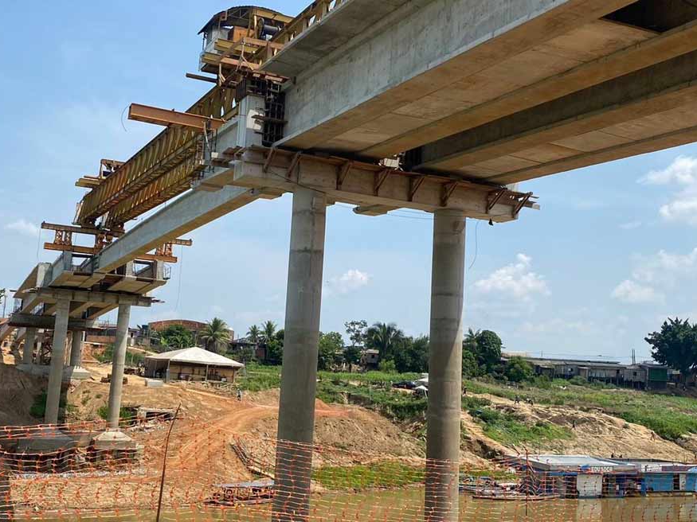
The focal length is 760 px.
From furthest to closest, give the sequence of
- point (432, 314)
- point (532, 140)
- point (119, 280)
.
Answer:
point (119, 280), point (432, 314), point (532, 140)

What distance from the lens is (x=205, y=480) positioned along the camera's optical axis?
3341 cm

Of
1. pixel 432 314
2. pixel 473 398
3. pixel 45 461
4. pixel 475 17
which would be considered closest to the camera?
pixel 475 17

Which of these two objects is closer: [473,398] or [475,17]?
[475,17]

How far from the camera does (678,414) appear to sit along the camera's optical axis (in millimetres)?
71713

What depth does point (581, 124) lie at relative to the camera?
15374 mm

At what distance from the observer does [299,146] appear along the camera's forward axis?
18.5m

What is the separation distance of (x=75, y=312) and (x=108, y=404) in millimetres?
11535

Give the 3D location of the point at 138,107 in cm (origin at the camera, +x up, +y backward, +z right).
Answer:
(387, -1893, -528)

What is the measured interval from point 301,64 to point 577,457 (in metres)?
34.4

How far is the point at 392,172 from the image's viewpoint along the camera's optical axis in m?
19.6

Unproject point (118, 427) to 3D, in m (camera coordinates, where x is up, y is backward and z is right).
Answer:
(-9.73, -43.97, -13.42)

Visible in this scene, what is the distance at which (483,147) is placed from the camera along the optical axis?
17.7 meters

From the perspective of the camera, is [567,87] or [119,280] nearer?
[567,87]

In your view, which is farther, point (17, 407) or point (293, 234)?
point (17, 407)

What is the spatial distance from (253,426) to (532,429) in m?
21.8

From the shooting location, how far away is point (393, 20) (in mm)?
14176

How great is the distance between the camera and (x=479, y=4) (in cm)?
1184

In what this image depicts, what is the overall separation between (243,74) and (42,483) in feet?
59.8

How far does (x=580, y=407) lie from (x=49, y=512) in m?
50.8

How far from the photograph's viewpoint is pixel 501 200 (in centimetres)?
2146

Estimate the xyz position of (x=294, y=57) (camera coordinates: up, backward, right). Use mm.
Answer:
(4607, -17088, -1226)

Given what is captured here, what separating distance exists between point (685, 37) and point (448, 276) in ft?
33.7
